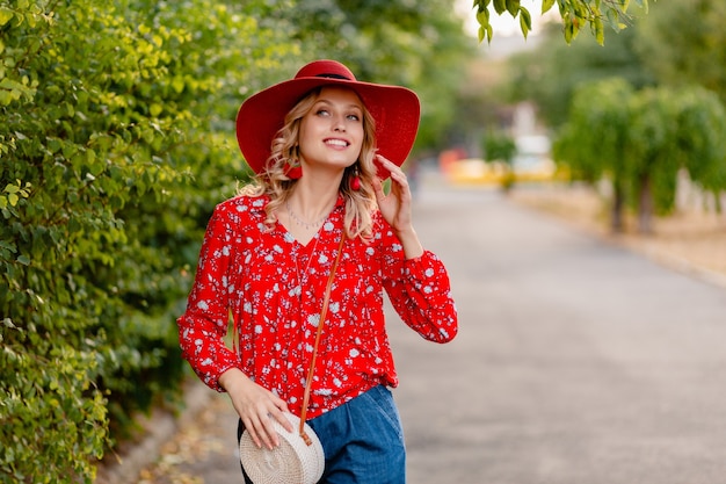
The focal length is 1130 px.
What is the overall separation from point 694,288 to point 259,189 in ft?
38.6

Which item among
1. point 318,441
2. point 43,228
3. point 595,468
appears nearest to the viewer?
point 318,441

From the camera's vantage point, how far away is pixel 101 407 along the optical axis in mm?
3465

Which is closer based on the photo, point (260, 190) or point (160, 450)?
point (260, 190)

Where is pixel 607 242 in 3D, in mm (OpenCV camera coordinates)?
(4534, 0, 20906)

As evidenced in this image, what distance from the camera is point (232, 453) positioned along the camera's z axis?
6.41 metres

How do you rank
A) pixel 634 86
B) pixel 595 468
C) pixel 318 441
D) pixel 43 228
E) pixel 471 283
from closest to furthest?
pixel 318 441 < pixel 43 228 < pixel 595 468 < pixel 471 283 < pixel 634 86

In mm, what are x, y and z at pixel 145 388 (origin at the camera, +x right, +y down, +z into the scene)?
(-1197, 805, 6199)

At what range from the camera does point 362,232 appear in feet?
9.57

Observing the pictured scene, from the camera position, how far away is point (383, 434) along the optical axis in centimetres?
286

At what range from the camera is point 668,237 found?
20859 millimetres

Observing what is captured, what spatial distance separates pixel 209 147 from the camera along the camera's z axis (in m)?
4.61

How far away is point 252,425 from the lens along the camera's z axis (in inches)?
106

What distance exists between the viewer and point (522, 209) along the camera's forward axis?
108 ft

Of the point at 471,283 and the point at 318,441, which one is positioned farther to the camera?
the point at 471,283

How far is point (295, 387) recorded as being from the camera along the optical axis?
281 cm

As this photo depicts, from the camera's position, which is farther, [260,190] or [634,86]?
[634,86]

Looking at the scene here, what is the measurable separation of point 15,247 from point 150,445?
336 cm

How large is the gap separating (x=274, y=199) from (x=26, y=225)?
820 mm

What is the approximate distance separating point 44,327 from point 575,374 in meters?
5.52

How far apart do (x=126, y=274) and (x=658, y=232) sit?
59.6 ft

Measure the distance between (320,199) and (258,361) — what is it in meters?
0.47

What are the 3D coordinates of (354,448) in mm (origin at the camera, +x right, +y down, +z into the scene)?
(-22, 518, 2826)
